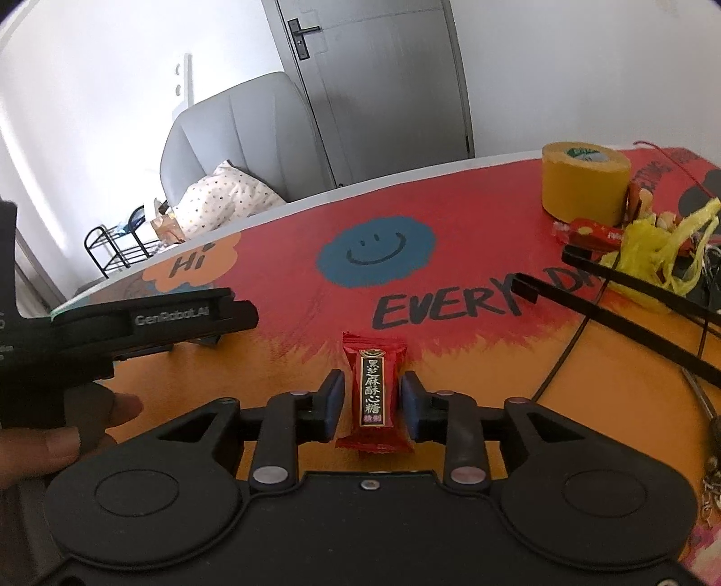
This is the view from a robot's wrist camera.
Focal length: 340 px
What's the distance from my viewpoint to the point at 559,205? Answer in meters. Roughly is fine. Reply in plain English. From where the picture was taken, the point at 559,205 is about 0.24 m away.
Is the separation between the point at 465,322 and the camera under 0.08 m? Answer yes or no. no
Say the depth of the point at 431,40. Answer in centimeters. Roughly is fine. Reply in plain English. Looking through the camera, the point at 431,40 is about 132 cm away.
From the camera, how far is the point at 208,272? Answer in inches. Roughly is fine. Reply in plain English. Along the camera's viewing axis, the point at 208,272 is 12 in out.
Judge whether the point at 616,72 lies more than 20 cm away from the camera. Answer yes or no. yes
